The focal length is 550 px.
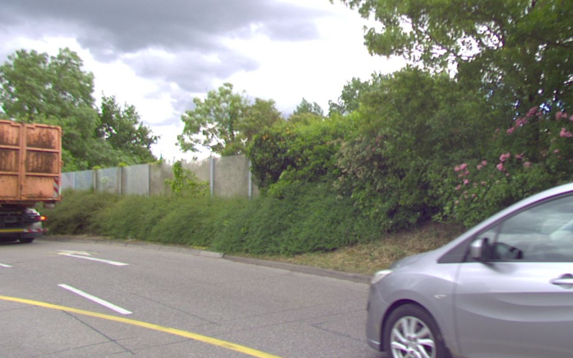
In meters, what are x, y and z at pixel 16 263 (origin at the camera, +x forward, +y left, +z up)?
(14.47, 6.69, -2.06)

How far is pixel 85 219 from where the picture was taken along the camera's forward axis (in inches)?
807

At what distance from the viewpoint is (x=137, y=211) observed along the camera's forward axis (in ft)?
58.9

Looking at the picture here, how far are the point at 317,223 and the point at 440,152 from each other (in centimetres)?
320

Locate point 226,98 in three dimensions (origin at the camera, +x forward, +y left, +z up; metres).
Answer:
(18.07, 1.91, 2.51)

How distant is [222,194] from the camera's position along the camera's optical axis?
55.4 feet

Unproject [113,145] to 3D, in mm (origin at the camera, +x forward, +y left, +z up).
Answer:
(52281, 15724, 2964)

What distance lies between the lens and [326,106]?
4485 cm

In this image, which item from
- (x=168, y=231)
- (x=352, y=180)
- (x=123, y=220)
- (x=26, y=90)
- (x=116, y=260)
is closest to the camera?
(x=352, y=180)

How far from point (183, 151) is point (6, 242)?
6361 mm

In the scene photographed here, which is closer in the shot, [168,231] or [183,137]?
[168,231]

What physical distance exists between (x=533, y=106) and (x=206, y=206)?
9.14 metres

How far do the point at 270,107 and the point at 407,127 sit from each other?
23.9 ft

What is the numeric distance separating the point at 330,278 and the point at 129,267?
17.4 ft

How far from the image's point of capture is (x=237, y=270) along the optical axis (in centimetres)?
1190

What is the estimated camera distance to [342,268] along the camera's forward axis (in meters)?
10.1

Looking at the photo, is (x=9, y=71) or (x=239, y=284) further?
(x=9, y=71)

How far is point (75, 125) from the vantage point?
149 ft

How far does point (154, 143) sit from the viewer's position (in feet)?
177

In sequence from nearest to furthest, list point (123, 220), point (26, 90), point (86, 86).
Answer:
1. point (123, 220)
2. point (26, 90)
3. point (86, 86)

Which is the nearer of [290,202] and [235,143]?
[290,202]

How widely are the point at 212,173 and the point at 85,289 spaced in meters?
7.85

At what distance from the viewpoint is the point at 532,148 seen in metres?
9.31
